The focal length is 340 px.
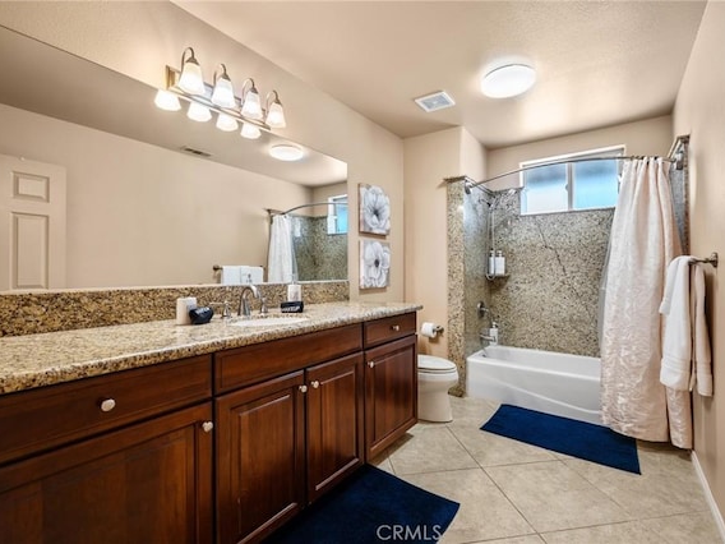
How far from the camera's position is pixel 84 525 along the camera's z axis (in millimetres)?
881

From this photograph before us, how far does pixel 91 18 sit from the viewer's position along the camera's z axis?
138 cm

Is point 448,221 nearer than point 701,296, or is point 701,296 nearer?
point 701,296

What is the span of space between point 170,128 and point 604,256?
341 centimetres

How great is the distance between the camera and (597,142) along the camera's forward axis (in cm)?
308

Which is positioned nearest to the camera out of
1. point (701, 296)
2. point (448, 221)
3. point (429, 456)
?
point (701, 296)

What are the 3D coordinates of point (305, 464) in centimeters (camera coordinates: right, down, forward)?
(-24, 83, 149)

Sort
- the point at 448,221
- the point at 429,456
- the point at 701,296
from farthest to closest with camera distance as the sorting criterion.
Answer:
the point at 448,221
the point at 429,456
the point at 701,296

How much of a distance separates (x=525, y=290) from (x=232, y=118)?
2967 millimetres

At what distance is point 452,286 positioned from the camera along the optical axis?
3.03m

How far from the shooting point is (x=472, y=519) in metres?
1.57

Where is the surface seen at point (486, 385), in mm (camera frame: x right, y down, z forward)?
(1083, 979, 2983)

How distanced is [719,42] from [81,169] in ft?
8.92

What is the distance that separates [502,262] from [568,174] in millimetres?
1024

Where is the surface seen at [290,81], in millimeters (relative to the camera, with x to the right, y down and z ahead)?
(-461, -1227, 2217)

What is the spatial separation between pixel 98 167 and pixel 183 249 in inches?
18.3

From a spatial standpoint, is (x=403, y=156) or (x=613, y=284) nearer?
(x=613, y=284)

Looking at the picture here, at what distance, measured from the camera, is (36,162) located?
127 cm

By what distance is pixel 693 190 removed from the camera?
1.97 metres

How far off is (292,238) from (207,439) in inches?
53.9

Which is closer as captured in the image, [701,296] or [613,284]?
[701,296]

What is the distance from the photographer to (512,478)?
6.17 feet

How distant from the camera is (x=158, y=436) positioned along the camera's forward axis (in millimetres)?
1016
